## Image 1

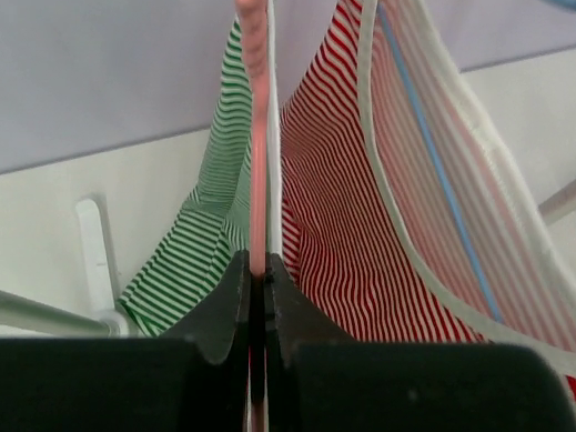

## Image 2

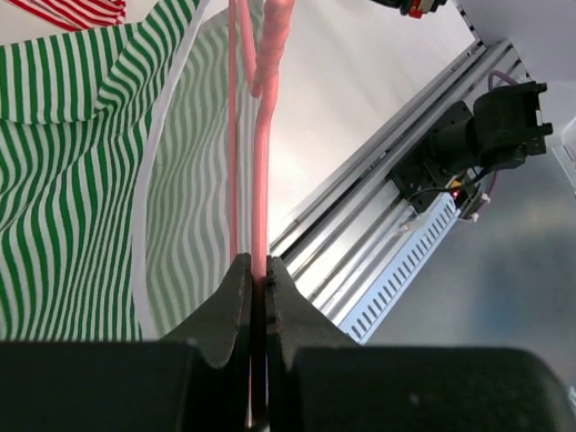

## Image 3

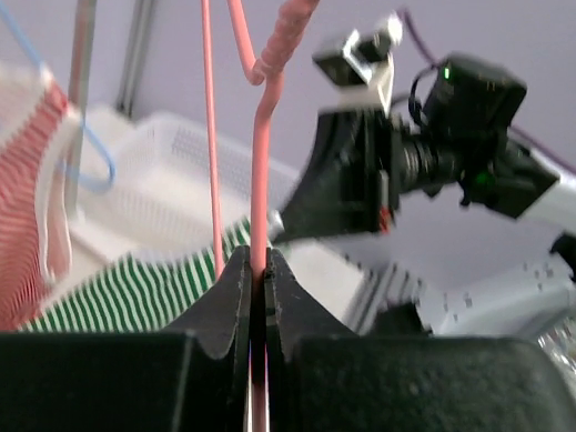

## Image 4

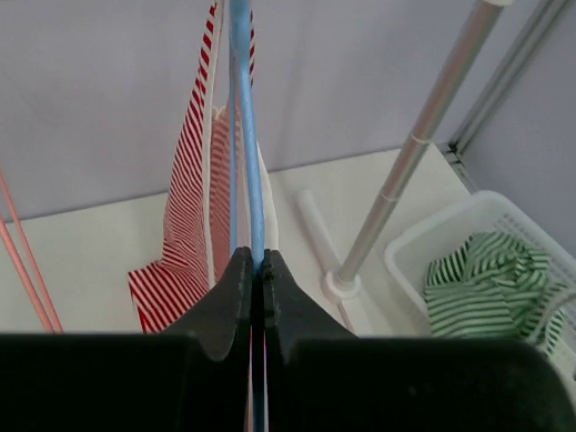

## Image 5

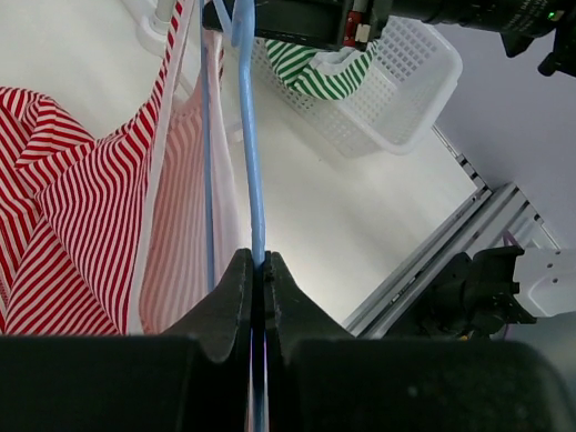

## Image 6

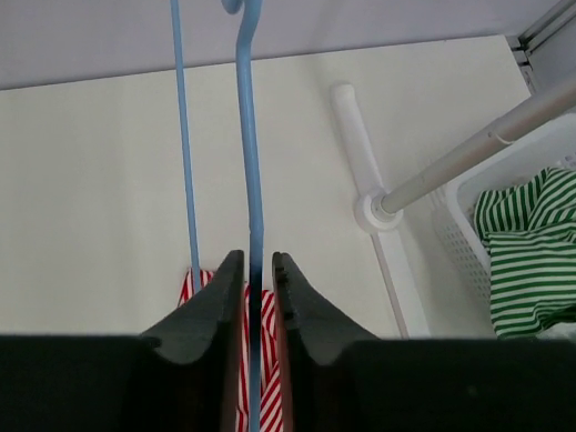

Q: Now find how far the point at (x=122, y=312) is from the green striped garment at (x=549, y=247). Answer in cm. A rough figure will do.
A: 47 centimeters
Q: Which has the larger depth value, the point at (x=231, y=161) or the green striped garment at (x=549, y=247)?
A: Probably the point at (x=231, y=161).
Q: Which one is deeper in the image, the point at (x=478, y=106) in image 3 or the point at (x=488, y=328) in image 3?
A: The farther one is the point at (x=488, y=328) in image 3.
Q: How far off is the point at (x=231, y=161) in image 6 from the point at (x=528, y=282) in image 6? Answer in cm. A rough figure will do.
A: About 36 centimeters, straight-line.
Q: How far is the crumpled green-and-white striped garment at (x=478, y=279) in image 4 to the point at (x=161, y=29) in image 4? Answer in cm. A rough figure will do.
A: Just about 52 centimeters.
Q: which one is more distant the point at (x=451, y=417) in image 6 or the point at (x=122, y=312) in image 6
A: It would be the point at (x=122, y=312) in image 6.
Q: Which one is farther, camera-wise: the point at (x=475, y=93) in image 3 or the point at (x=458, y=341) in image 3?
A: The point at (x=475, y=93) in image 3 is the more distant one.
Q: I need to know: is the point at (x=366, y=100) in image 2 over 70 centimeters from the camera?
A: nope
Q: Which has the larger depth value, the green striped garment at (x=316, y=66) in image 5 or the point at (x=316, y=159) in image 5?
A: The point at (x=316, y=159) in image 5 is the farther one.
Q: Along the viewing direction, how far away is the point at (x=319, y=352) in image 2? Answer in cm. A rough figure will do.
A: I'd say 3 centimeters.
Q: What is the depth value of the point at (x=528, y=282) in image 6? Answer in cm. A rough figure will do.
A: Close to 46 centimeters.
